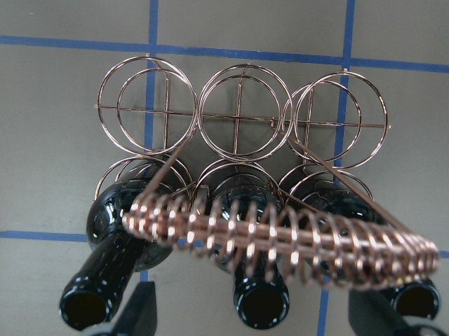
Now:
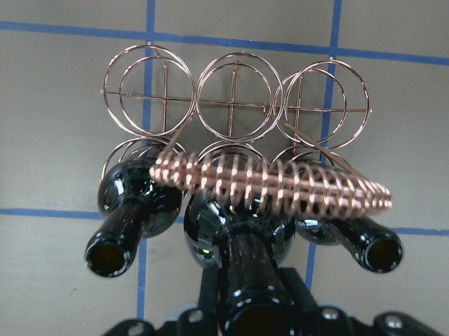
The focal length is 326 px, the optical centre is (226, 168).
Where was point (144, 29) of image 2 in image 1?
[147, 42]
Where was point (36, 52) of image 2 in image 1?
[32, 67]
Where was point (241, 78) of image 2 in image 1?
[248, 91]
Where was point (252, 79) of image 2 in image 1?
[259, 92]
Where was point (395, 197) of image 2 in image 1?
[417, 217]
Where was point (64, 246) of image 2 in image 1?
[60, 271]
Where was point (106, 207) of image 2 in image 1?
[94, 236]
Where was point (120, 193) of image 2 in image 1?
[110, 222]
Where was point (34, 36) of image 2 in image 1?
[31, 50]
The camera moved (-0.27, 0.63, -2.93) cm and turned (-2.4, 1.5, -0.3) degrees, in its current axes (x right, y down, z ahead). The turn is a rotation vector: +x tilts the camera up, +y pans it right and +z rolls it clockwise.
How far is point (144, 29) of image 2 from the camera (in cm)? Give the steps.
Match in image 1: (147, 42)
Lens distortion: small
Without the rotation = (147, 42) rotated by (2.4, -1.5, 0.3) degrees = (137, 25)
Shift in x = 137 - 144 = -7 px, too small to triangulate
Depth by eye: about 40.8 cm
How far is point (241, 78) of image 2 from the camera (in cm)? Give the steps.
Match in image 1: (248, 91)
Lens distortion: small
Without the rotation = (248, 91) rotated by (2.4, -1.5, 0.3) degrees = (240, 77)
Shift in x = 240 - 241 = -1 px, too small to triangulate
Depth by eye: about 42.2 cm
